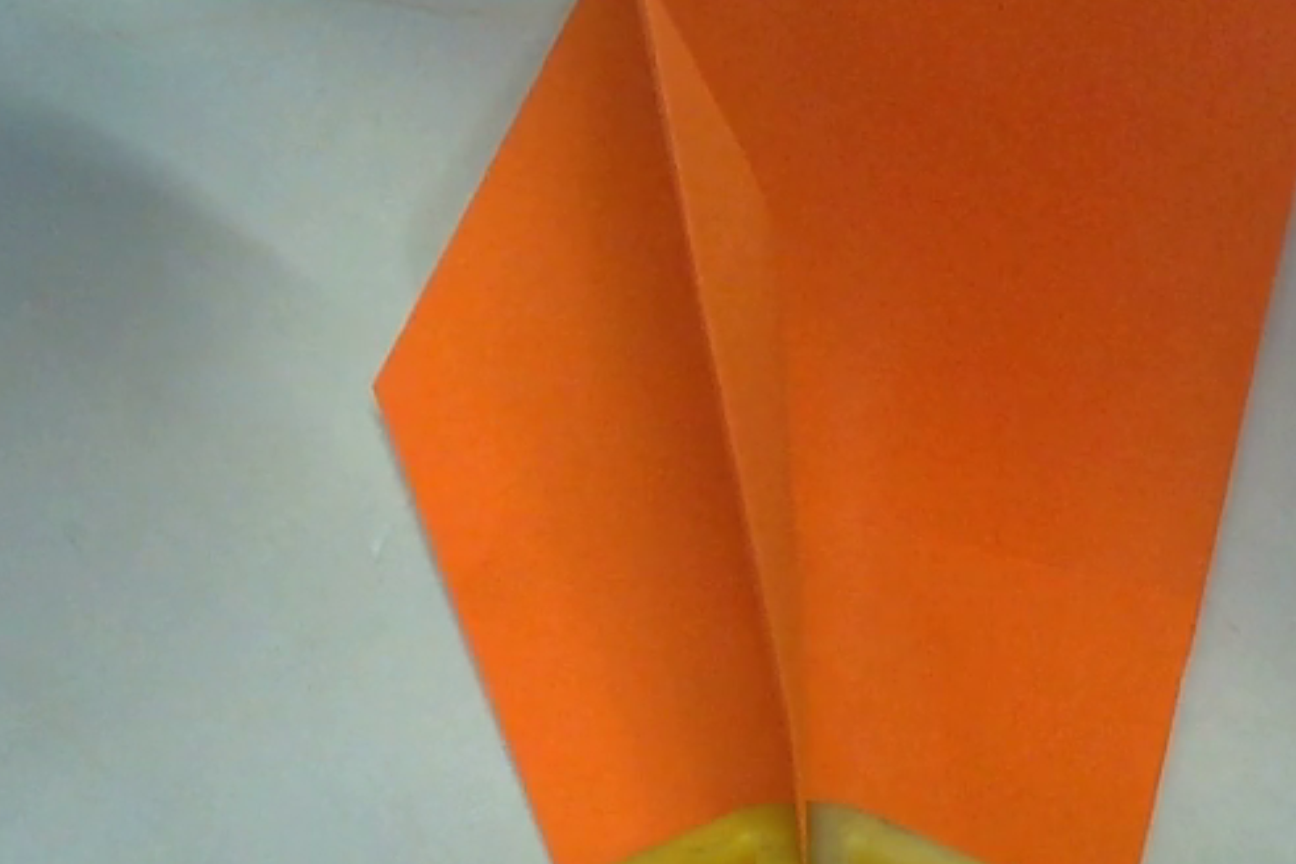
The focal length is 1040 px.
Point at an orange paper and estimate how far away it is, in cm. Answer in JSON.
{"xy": [862, 314], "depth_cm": 12.0}
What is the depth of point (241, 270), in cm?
14.4
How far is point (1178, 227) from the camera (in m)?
0.116
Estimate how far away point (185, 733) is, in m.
0.121
